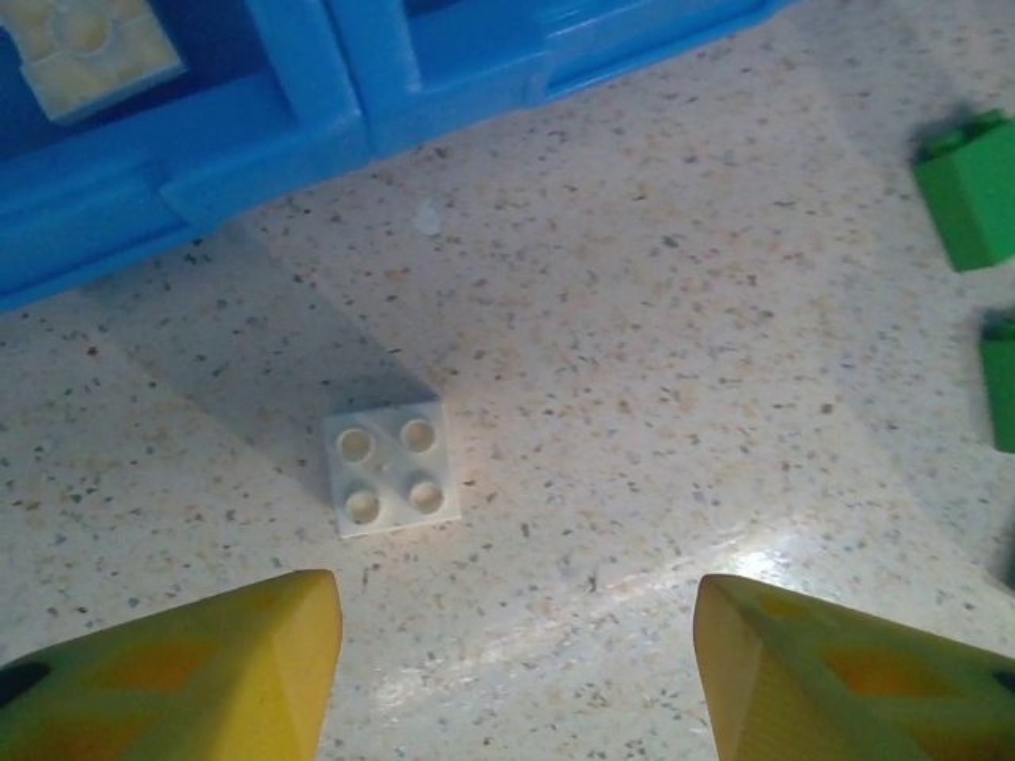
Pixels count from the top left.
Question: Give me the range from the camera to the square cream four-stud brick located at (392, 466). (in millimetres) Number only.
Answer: 158

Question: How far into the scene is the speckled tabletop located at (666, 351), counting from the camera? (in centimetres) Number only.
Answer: 18.8

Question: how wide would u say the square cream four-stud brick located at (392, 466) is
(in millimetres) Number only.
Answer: 30

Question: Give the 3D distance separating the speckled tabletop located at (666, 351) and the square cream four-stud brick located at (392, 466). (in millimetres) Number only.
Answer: 89

